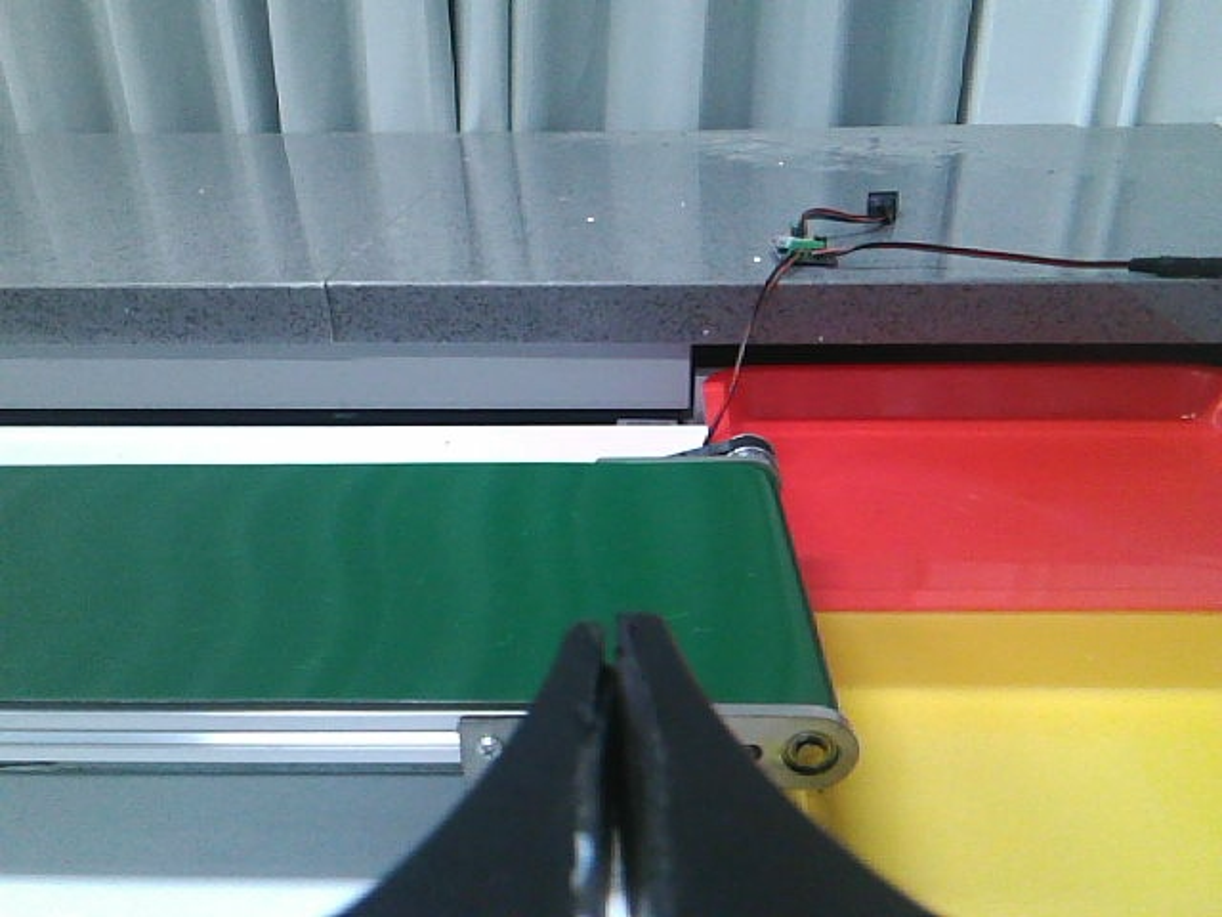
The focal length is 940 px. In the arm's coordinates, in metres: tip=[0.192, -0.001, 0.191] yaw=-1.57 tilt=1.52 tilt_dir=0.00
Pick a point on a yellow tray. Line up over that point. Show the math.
Yellow tray: pixel (1032, 763)
Spot straight below the gripper: below the picture
Error right in the picture: about 0.139 m
Error up in the picture: about 0.169 m
Picture right, in the arm's axes = (cos(yaw), sin(yaw)) = (cos(-1.57), sin(-1.57)) = (0.001, -1.000)
Picture up, in the arm's axes = (-sin(yaw), cos(yaw)) = (1.000, 0.001)
Move = error right * picture right + error up * picture up = 0.139 * (0.001, -1.000) + 0.169 * (1.000, 0.001) = (0.169, -0.139) m
Target = tip + move = (0.192, -0.001) + (0.169, -0.139) = (0.361, -0.140) m
Length of the move = sqrt(0.169^2 + (-0.139)^2) = 0.219 m
Lined up before the move (within 0.02 m)? 0.219 >= 0.02, so no
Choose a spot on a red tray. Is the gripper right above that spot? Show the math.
Red tray: pixel (993, 499)
Spot straight below the gripper: below the picture
Error right in the picture: about 0.194 m
Error up in the picture: about 0.355 m
Picture right, in the arm's axes = (cos(yaw), sin(yaw)) = (cos(-1.57), sin(-1.57)) = (0.001, -1.000)
Picture up, in the arm's axes = (-sin(yaw), cos(yaw)) = (1.000, 0.001)
Move = error right * picture right + error up * picture up = 0.194 * (0.001, -1.000) + 0.355 * (1.000, 0.001) = (0.355, -0.194) m
Target = tip + move = (0.192, -0.001) + (0.355, -0.194) = (0.547, -0.195) m
Length of the move = sqrt(0.355^2 + (-0.194)^2) = 0.405 m
Lined up (within 0.02 m)? 0.405 >= 0.02, so no
